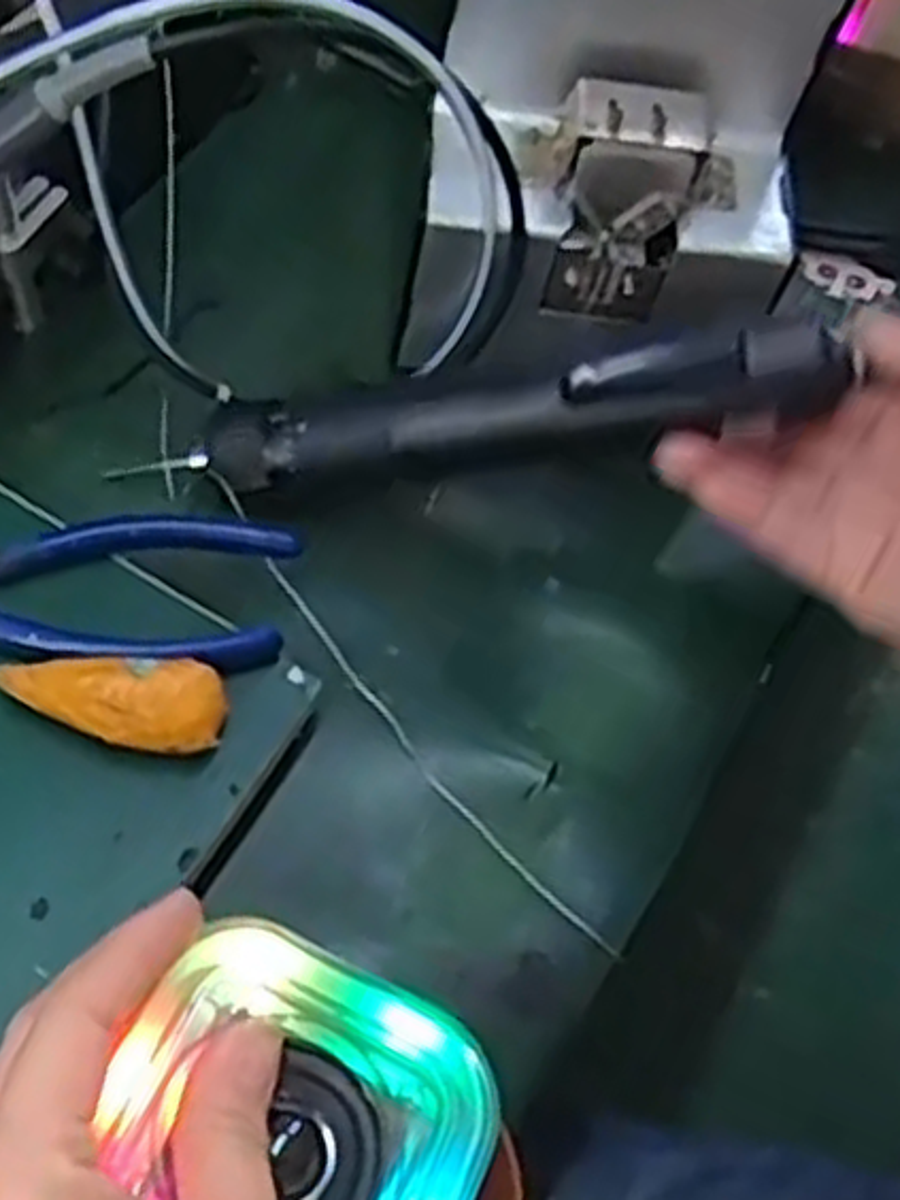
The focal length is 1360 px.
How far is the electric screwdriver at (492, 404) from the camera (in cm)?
43.1
